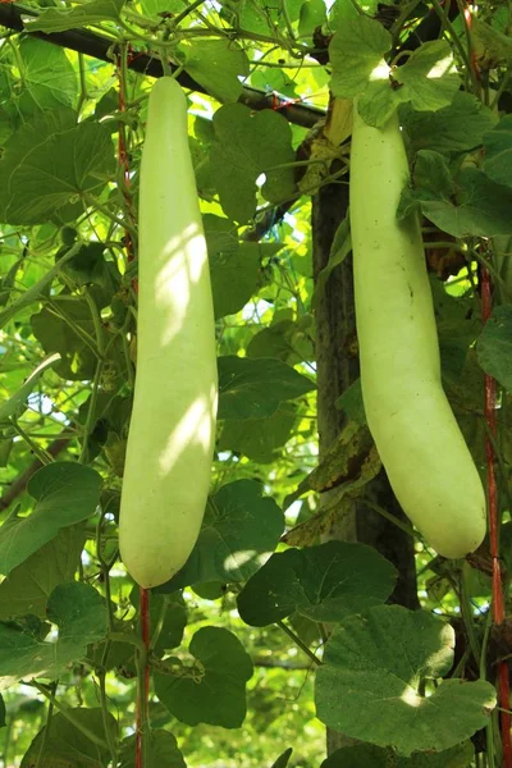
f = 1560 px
Q: Along its longest axis, how long is the pale green gourd at [169, 357]? Use m. A rough figure will do. Number only.
A: 0.5
Q: Would the green leaf at [394, 682] make it through a 0.3 meters-wide passage? (yes/no)
A: yes
Q: What depth does the camera see the pale green gourd at [169, 357] at? Use m. A rough figure will do. Number only.
A: 1.5
